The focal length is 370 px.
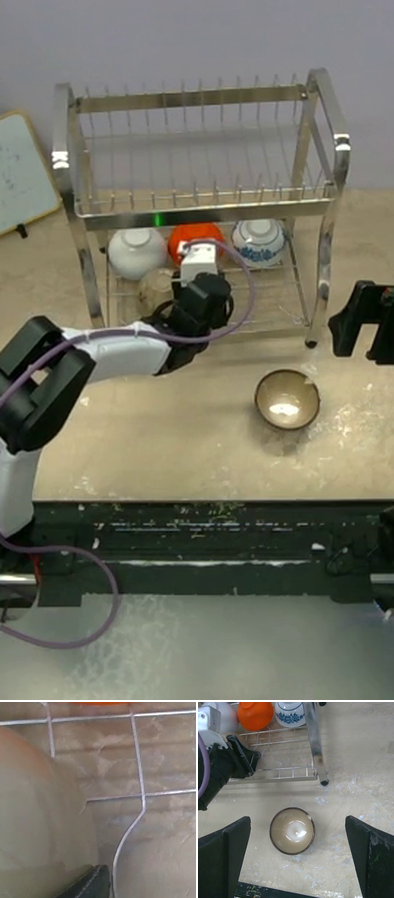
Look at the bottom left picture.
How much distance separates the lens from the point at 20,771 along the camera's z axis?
0.434 feet

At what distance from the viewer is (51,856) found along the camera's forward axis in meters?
0.133

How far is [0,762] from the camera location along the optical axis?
0.130 metres

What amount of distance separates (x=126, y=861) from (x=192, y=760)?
7.4 cm

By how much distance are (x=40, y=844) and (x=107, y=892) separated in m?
0.030

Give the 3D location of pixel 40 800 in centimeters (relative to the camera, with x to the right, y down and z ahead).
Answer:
(-1.9, 0.0, 13.3)

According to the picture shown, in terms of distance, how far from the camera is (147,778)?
0.222 metres

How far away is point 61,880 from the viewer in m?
0.136

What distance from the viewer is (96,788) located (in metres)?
0.222

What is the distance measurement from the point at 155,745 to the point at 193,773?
2.9cm

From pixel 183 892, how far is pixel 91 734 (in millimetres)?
109

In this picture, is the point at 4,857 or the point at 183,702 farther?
the point at 183,702

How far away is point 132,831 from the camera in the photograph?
0.214 metres

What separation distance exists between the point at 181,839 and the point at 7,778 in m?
0.117

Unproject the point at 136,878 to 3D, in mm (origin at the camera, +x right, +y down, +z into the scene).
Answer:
(22, 44, 206)

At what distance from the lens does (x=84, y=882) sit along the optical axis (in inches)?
4.90

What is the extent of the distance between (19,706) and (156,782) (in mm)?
95

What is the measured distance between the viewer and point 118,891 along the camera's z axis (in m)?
0.205

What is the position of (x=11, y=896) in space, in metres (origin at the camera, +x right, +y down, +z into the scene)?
(-0.027, 0.030, 0.123)
